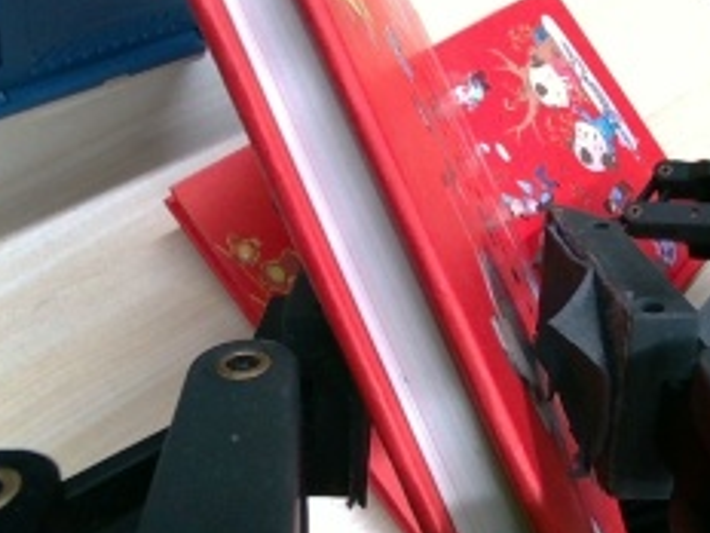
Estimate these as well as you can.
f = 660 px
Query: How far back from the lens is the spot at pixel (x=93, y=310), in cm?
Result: Maybe 24.6 centimetres.
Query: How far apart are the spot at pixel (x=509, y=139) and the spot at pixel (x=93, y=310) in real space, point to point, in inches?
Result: About 7.6 inches apart.
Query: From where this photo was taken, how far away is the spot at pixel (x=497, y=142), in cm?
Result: Somewhere near 30.4 centimetres.
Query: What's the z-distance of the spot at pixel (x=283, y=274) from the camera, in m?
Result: About 0.248 metres from the camera.
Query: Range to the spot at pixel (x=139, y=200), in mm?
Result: Approximately 262 millimetres.
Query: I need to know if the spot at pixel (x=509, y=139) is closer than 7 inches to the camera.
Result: no
